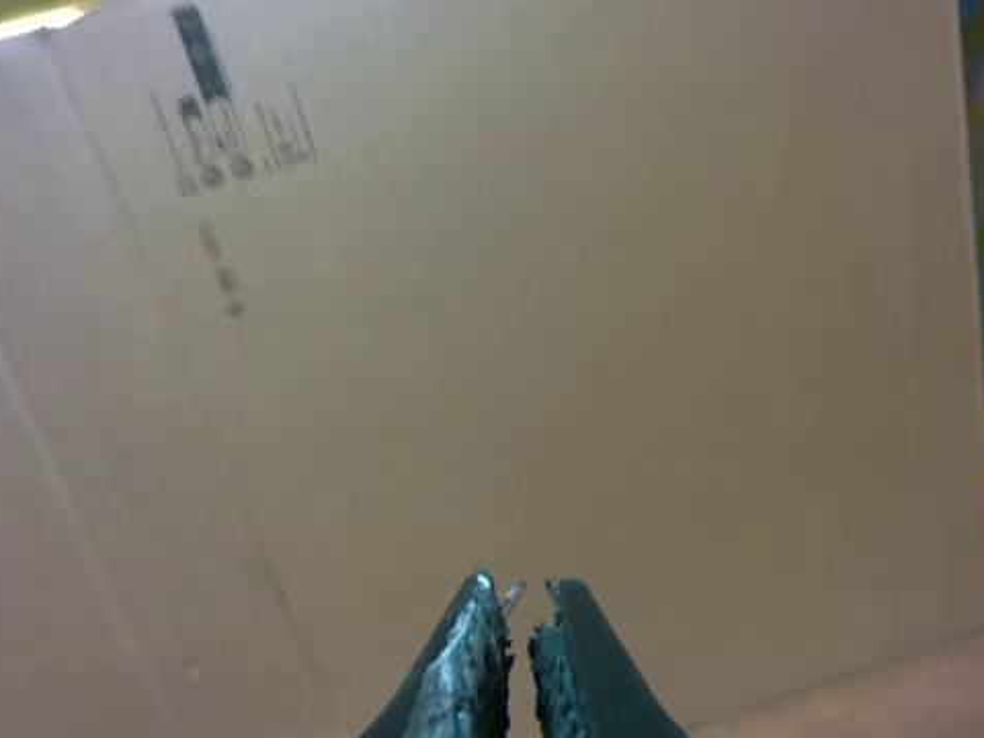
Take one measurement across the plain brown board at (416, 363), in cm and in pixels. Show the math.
Actual size ≈ 82.7 cm
Endpoints: (10, 376), (978, 347)
Size in the image = √((978 - 10)² + (376 - 347)²) = 968 px
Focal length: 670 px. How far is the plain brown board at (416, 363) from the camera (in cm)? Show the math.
Distance from the camera = focal length × actual size / size in the image = 670 × 82.7 / 968 = 57.2 cm
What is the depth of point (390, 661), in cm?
60.7
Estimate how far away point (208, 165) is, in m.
0.51
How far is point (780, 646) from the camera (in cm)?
65.5
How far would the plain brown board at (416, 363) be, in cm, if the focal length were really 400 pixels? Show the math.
Distance from the camera = focal length × actual size / size in the image = 400 × 82.7 / 968 = 34.2 cm
